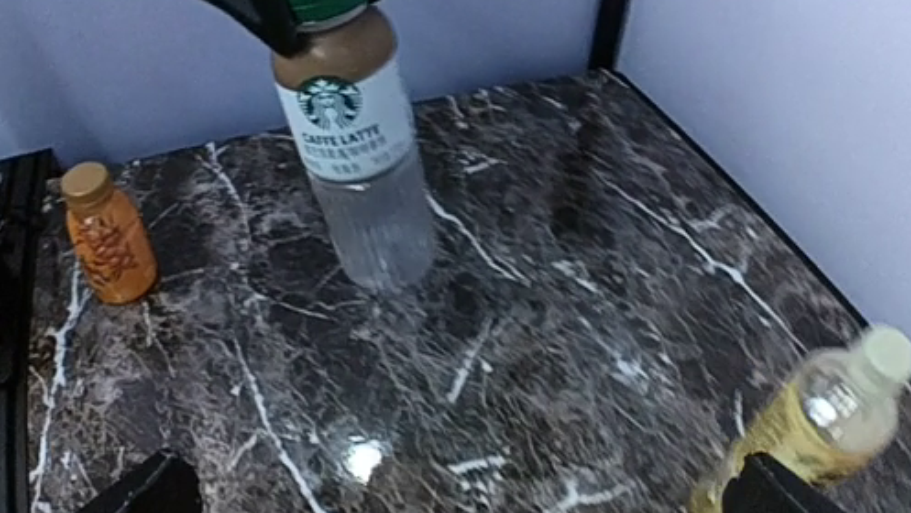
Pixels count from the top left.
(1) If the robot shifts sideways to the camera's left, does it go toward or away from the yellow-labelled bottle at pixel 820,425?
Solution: away from
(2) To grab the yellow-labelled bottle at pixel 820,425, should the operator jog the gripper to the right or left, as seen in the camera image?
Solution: right
